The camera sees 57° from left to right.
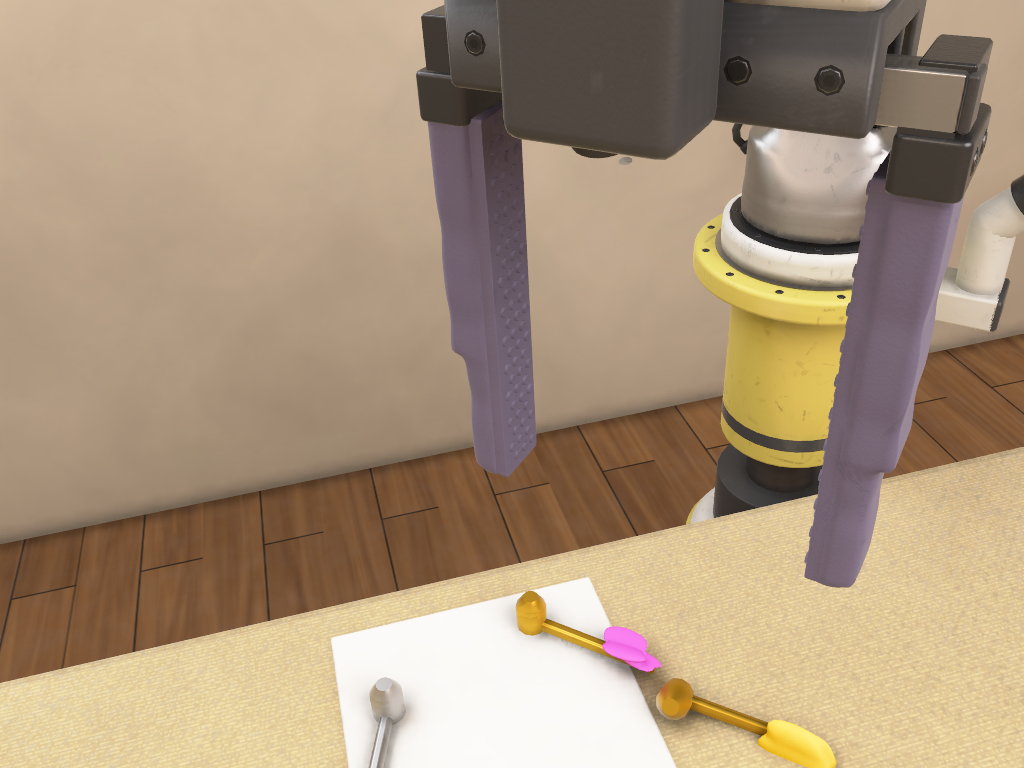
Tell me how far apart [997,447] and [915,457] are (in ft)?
0.551

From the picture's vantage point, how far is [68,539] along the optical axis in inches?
70.77

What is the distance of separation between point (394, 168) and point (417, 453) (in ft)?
1.988

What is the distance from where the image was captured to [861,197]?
64.8 centimetres

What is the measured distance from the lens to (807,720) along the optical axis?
1.834 feet

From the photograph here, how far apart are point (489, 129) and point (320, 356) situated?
62.52 inches

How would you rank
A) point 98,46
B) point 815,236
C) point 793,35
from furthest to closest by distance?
point 98,46, point 815,236, point 793,35

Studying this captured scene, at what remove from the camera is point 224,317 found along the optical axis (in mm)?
1665

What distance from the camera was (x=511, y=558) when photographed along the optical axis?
1.694m

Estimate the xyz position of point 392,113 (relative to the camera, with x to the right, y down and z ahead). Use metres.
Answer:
(-0.194, -0.440, 1.548)

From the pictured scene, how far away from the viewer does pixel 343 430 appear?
185.9 centimetres

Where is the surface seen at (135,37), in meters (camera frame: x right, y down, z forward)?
(-0.550, -0.506, 1.391)

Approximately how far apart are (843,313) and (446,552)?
1.167 metres

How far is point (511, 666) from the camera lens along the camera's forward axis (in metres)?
0.600

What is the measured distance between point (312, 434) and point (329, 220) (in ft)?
1.461

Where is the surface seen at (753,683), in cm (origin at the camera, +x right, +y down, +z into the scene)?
(14.8, 18.3, 58.3)

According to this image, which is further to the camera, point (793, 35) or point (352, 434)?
point (352, 434)

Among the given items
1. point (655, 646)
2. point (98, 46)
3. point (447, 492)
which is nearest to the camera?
point (655, 646)

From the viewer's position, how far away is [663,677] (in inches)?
23.22

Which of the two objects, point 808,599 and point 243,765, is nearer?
point 243,765

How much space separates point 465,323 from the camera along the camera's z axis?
0.777 feet

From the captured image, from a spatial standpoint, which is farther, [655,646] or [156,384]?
[156,384]
